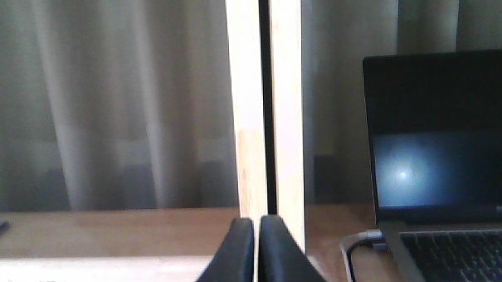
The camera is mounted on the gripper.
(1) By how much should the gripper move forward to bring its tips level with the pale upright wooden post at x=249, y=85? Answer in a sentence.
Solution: Moving straight along its axis, the tool tip reaches the level of the pale upright wooden post at x=249, y=85 after 14.7 centimetres.
